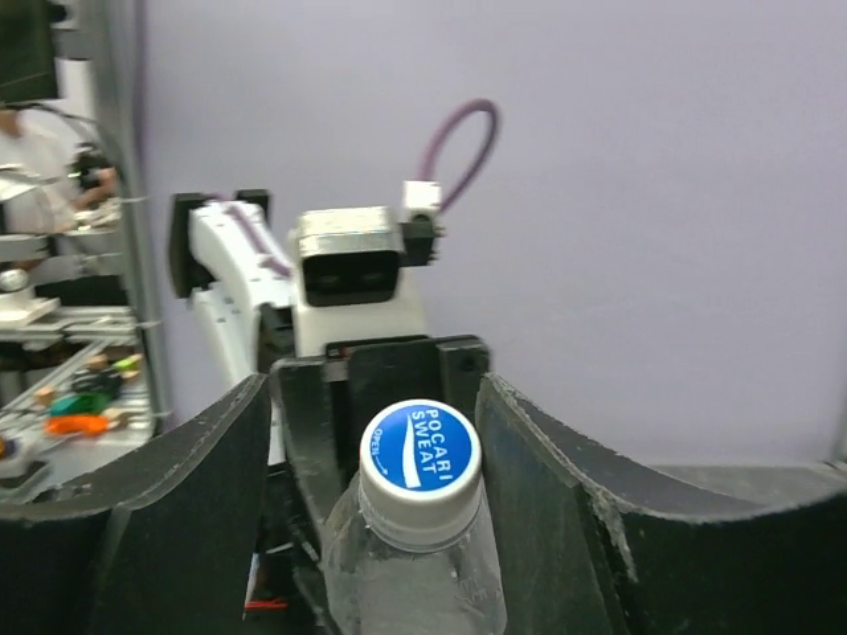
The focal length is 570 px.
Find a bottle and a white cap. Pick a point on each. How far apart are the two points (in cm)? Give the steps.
Bottle: at (404, 539), depth ≈ 13.6 cm
White cap: at (418, 449), depth ≈ 13.5 cm
Gap in the image plane ≈ 2.2 cm
Depth gap = 13.6 - 13.5 = 0.1 cm
Straight-line distance = √(gap in the image plane² + depth gap²) = √(2.2² + 0.1²) = 2.2 cm
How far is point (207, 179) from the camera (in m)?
0.749
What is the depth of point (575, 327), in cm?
80.1
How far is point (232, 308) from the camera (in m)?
0.555
